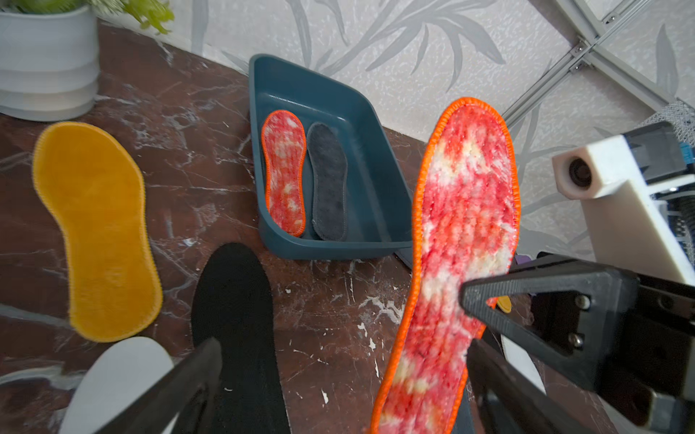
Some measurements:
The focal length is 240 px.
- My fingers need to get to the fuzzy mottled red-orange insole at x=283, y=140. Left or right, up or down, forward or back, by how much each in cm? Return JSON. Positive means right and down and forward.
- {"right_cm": -10.2, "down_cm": -1.0, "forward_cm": 34.5}
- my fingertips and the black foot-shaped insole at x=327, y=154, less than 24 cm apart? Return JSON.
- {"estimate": false}
